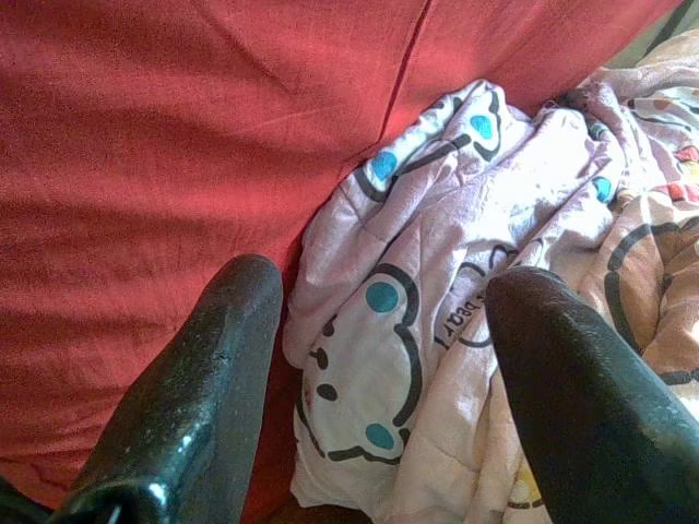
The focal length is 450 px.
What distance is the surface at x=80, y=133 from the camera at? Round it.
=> The camera is 13 cm from the surface at x=80, y=133.
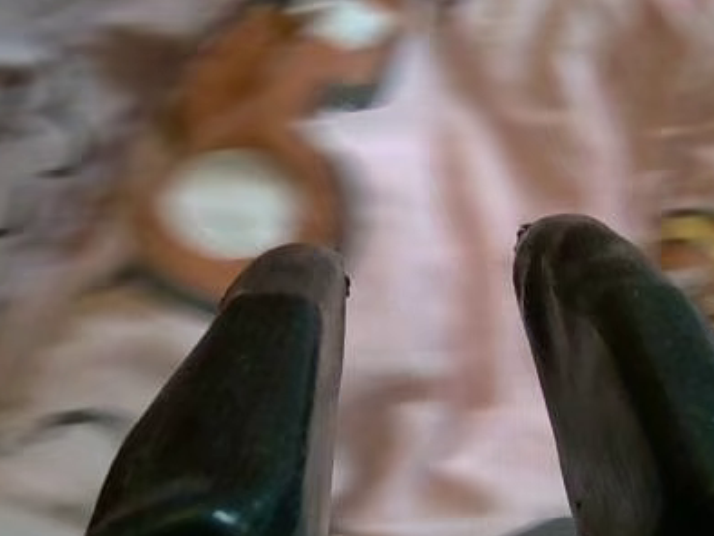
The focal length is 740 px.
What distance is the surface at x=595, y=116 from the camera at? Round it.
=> The camera is 32 cm from the surface at x=595, y=116.
